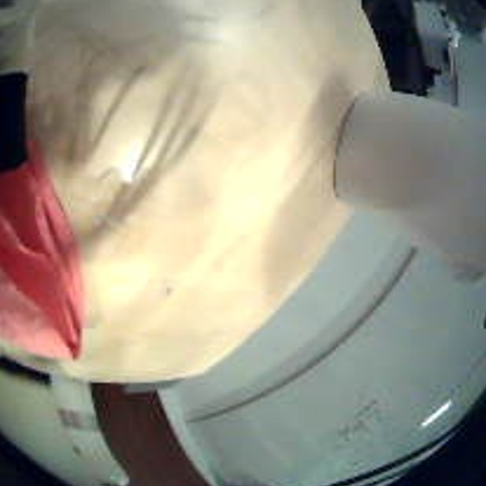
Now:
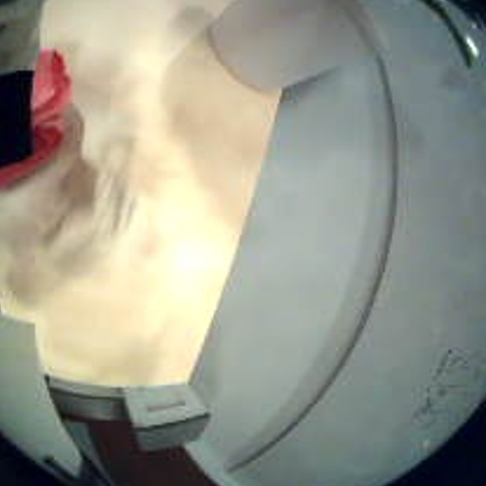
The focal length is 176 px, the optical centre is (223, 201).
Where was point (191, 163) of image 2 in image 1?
[267, 285]
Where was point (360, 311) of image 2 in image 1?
[333, 342]
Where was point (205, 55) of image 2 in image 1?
[325, 175]
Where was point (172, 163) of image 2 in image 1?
[254, 290]
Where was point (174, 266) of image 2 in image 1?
[229, 334]
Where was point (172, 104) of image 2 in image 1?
[273, 248]
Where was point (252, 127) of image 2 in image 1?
[325, 241]
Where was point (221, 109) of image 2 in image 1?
[311, 236]
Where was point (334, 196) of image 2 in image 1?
[356, 245]
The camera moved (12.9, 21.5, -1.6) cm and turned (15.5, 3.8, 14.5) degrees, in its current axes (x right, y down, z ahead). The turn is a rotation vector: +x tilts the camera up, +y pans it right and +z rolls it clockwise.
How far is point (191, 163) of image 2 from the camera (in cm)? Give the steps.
Match in image 1: (267, 285)
Lens distortion: too large to triangulate
Depth: about 22.1 cm
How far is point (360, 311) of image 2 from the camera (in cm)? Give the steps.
Match in image 1: (333, 342)
Lens distortion: too large to triangulate
Depth: about 39.9 cm
